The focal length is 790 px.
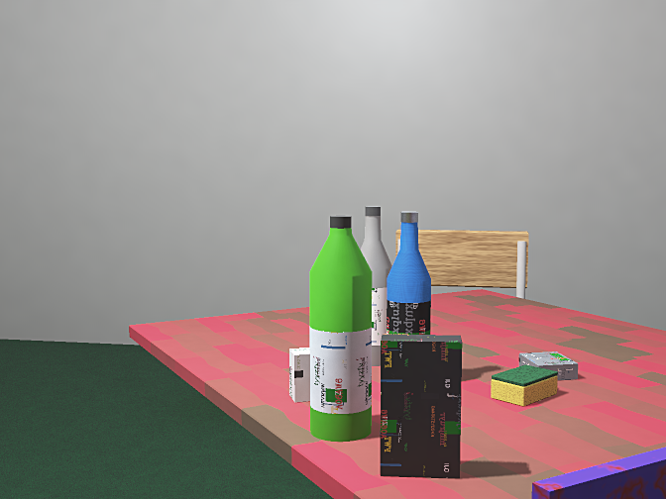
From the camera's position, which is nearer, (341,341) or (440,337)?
(440,337)

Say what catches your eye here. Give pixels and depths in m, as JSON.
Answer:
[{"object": "sponge", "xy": [523, 385], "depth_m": 1.235}, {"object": "bottle", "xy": [340, 338], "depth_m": 1.077}, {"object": "box", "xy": [420, 405], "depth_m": 0.957}]

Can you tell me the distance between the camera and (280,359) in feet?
5.064

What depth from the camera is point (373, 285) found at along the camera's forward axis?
1472 mm

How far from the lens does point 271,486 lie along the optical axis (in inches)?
102.74

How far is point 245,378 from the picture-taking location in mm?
1413

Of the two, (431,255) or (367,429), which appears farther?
(431,255)

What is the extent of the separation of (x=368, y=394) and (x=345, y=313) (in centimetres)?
12.7

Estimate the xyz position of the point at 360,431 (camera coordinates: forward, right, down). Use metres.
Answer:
(1.102, 0.038, 0.255)

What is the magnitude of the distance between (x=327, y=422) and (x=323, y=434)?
0.063 feet

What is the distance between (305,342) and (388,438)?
2.421ft

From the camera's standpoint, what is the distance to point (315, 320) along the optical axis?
1.092 m

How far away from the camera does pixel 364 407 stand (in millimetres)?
1103

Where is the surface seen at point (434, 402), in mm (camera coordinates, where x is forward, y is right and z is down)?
(955, 124, 187)

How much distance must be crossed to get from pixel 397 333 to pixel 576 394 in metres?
0.314

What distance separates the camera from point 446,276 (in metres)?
2.521

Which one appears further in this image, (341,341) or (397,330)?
(397,330)

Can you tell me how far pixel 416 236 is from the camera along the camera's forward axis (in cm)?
133.6
